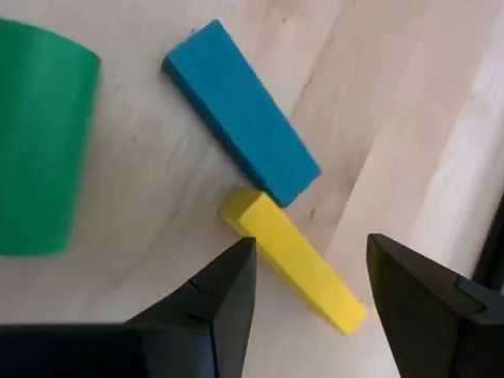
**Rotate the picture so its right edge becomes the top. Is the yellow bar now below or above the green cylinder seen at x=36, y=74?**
above

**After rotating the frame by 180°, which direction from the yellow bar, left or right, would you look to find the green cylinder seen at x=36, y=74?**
right

